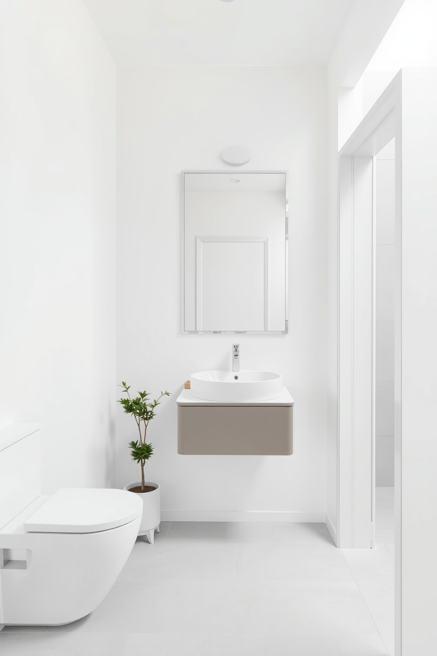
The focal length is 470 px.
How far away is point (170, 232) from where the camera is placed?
2799 millimetres

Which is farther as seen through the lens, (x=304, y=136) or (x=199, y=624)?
(x=304, y=136)

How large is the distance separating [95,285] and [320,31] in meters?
1.74

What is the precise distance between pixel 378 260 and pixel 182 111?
1.63 meters

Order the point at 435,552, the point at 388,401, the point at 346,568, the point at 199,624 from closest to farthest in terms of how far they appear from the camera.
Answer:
the point at 435,552 → the point at 199,624 → the point at 346,568 → the point at 388,401

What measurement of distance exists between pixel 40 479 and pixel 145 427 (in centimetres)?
88

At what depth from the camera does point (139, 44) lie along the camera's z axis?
8.32 ft

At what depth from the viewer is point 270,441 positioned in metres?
2.33

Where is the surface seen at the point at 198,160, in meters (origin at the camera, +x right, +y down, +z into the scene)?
(-0.12, -0.99, 2.78)

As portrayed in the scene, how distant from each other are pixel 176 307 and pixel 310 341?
32.4 inches

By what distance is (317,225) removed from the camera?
278cm

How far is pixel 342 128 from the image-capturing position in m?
2.53

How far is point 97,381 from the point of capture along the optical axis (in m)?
2.48

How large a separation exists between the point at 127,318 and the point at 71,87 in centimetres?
125

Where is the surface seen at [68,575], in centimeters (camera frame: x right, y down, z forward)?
(-51, 85, 161)

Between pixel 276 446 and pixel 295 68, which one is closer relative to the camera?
pixel 276 446

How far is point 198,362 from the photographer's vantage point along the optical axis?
2.81m

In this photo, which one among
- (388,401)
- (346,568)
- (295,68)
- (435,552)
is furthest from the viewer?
(388,401)

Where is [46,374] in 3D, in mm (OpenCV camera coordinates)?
(-690, 186, 1881)

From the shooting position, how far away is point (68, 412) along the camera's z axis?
211cm

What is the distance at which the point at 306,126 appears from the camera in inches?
109

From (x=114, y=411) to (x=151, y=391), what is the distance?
0.25 meters

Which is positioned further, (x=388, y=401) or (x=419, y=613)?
(x=388, y=401)
